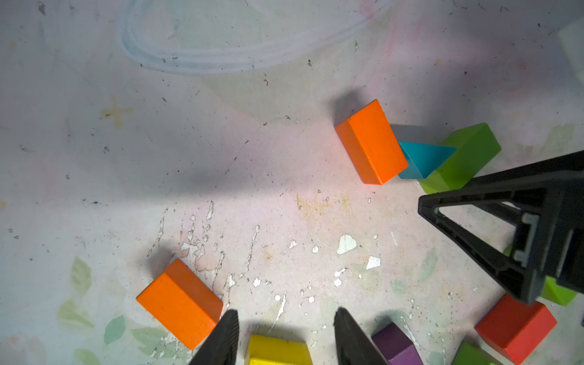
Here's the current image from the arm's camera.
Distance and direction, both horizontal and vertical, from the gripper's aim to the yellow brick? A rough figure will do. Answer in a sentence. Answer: The offset is 0in left and 5in down.
